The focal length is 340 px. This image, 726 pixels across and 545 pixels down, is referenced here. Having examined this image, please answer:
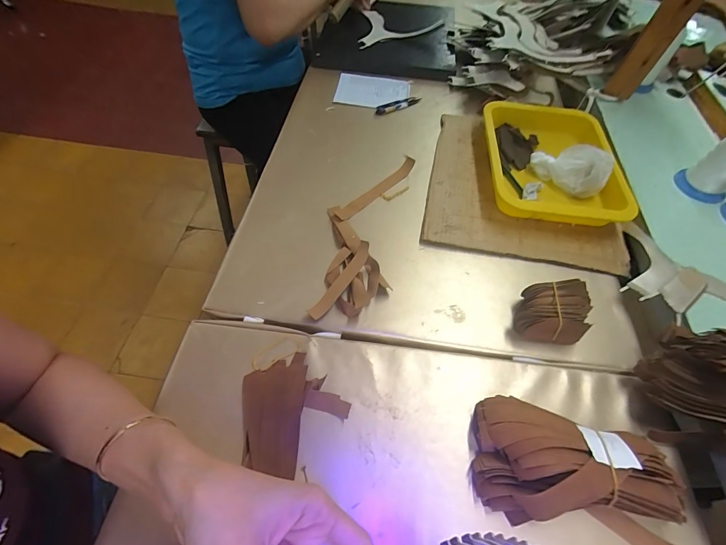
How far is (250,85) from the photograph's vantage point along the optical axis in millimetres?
676

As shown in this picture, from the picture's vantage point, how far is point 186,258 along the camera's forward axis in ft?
4.02

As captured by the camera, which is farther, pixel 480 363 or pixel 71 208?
pixel 71 208

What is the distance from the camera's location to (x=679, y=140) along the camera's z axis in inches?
26.27

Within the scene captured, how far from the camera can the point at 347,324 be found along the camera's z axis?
40.4 centimetres

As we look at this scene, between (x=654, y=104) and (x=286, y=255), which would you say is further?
(x=654, y=104)

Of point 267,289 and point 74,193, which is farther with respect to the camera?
point 74,193

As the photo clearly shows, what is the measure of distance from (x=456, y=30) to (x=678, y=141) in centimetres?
49.1

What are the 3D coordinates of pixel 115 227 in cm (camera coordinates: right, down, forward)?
(-93.8, -17.0, 128.2)

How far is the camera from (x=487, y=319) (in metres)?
0.41

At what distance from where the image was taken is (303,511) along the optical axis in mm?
202

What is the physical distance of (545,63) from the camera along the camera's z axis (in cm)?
55.9

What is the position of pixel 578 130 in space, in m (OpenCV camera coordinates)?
(0.358, -0.235, 0.563)

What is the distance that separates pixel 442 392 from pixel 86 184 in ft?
5.11

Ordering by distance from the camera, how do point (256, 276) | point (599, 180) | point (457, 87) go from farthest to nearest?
point (457, 87) > point (599, 180) > point (256, 276)

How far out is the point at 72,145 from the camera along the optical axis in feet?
4.30

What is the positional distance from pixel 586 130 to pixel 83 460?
0.76 m

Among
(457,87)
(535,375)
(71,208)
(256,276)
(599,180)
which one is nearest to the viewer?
(535,375)

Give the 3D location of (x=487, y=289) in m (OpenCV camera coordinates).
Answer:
(0.160, 0.022, 0.434)

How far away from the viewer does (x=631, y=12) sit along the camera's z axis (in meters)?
0.77

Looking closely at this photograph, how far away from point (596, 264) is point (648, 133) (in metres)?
0.45

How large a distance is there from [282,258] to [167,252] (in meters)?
1.00

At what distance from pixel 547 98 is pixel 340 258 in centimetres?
48.9
